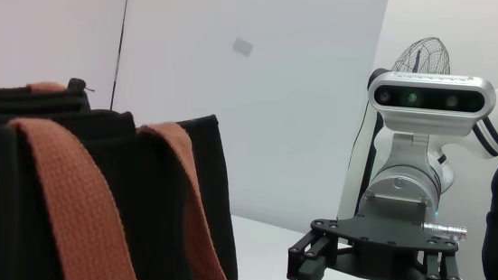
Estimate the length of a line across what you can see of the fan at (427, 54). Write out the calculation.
True size ≈ 17.2 cm
Edges: (402, 53), (448, 56)
Size in pixels = sqrt((448 - 402)^2 + (56 - 53)^2) = 46 px
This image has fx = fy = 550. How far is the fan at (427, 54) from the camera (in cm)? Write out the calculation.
Distance = focal length * true size / size in pixels = 550 * 17.2 / 46 = 205.7 cm
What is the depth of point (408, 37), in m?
2.14
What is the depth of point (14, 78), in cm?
71.6
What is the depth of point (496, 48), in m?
2.08
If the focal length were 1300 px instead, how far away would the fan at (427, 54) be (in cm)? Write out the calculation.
Distance = focal length * true size / size in pixels = 1300 * 17.2 / 46 = 486.1 cm
